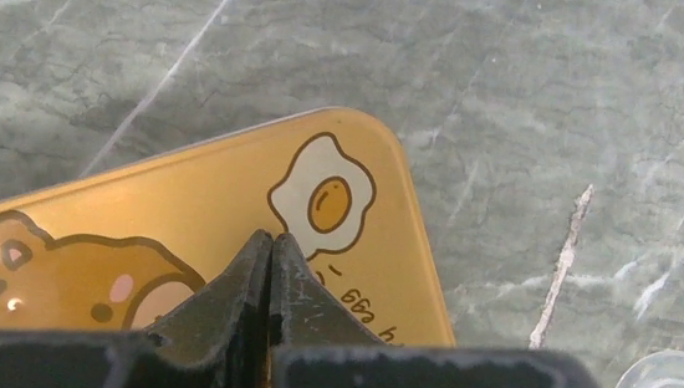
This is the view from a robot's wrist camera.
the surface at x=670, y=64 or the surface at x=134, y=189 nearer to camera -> the surface at x=134, y=189
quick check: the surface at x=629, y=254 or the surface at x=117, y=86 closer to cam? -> the surface at x=117, y=86
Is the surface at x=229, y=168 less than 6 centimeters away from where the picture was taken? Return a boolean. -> false
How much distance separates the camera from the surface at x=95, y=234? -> 14.2 centimeters
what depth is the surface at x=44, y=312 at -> 14.1 centimeters
